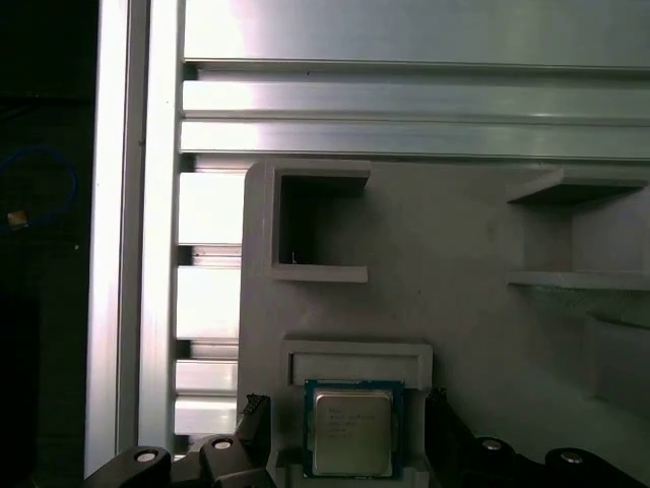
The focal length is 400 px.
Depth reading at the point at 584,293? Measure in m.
0.163 m
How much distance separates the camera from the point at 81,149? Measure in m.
1.024 m
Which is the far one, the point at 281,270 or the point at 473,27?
the point at 473,27
